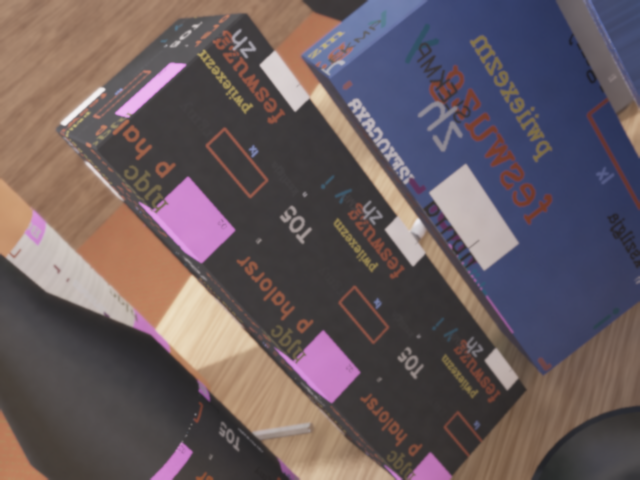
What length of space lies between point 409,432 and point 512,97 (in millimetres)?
140

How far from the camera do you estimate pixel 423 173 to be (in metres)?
0.319

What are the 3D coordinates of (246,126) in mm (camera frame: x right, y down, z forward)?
(-25, -38, 287)

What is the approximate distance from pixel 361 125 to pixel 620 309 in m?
0.150

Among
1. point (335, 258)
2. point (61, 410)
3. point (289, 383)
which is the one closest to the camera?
point (61, 410)

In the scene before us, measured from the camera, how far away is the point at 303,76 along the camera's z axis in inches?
150.87

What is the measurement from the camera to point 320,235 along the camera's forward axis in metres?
0.309

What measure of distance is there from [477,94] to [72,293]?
9.96 inches

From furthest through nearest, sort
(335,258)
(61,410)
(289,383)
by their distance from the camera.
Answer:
(289,383) > (335,258) > (61,410)

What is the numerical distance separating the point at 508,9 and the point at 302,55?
80mm

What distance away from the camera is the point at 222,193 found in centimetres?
28.8

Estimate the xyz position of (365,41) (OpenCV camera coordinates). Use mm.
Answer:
(16, -70, 299)

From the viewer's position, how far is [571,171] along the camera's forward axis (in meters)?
0.336

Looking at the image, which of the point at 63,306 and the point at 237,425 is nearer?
the point at 63,306

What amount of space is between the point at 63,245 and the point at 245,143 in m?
0.219

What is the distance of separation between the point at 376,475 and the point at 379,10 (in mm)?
208

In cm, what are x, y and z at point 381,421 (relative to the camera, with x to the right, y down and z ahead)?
(2.5, 7.3, 33.9)

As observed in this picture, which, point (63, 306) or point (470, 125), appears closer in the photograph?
point (63, 306)

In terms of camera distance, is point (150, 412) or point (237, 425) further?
point (237, 425)

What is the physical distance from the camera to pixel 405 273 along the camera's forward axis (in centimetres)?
33.0

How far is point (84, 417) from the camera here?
272 mm

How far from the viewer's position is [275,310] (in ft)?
1.005

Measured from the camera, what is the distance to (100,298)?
47.2 cm
